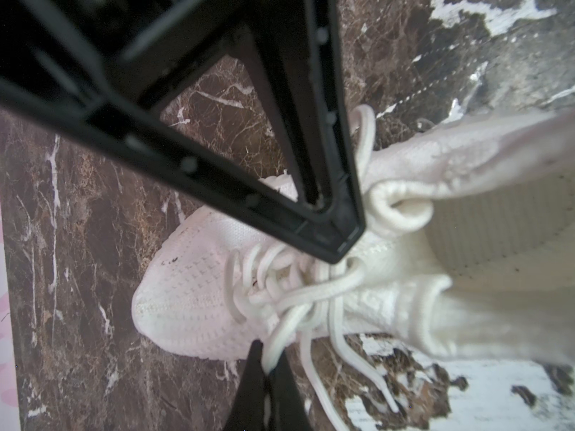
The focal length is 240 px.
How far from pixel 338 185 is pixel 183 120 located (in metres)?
0.17

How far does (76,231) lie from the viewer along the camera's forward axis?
22.3cm

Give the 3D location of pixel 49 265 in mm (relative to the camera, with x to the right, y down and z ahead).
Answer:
(-255, 50, 236)

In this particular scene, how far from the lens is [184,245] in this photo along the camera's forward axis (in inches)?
5.69

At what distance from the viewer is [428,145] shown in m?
0.10

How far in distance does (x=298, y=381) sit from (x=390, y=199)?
5.08 inches

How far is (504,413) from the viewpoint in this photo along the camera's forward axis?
0.12 meters

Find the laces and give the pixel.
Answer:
(306, 298)

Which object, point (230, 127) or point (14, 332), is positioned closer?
point (230, 127)

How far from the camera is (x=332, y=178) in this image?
6.3cm

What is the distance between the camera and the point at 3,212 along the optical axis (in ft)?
0.89

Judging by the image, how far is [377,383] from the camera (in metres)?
0.14

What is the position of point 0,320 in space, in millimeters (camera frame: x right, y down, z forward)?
(-355, 121, 267)

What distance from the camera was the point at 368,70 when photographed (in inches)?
5.65

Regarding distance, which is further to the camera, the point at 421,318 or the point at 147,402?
the point at 147,402

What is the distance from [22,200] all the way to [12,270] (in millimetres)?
80

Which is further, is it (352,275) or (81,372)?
(81,372)

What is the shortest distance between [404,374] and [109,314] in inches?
9.23
